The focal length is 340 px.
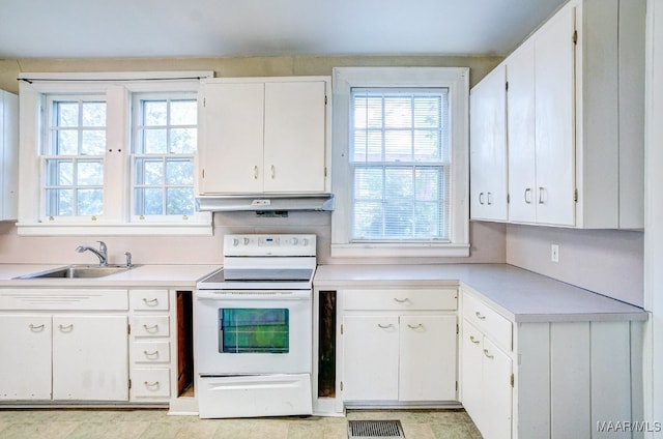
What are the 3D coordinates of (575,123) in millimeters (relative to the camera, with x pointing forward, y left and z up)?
(1514, -1080, 424)

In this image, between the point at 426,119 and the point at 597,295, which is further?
the point at 426,119

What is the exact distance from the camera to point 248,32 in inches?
93.2

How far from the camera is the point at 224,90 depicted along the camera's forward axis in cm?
245

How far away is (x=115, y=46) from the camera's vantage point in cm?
256

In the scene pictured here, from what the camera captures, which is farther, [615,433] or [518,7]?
[518,7]

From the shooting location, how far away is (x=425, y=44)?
2.54 meters

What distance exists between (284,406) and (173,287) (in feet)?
3.30

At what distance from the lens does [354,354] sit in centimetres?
216

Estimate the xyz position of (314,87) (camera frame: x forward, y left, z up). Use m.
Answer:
(2.42, 0.12, 0.93)

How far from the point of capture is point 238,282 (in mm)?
2152

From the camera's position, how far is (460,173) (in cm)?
273

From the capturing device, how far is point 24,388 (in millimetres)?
2178

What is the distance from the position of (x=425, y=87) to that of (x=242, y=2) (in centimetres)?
148

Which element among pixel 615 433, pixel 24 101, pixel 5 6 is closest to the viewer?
pixel 615 433

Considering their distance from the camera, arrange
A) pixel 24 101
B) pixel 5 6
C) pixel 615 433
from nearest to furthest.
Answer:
pixel 615 433 < pixel 5 6 < pixel 24 101

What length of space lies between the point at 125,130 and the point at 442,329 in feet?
9.25

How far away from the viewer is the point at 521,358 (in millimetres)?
1502

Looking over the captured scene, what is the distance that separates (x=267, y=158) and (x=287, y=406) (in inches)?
64.0

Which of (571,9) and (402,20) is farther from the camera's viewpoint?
(402,20)

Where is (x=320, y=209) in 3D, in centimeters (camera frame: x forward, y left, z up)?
(244, 8, 7)

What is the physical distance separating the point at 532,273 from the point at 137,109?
3274 mm

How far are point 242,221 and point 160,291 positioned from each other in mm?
829
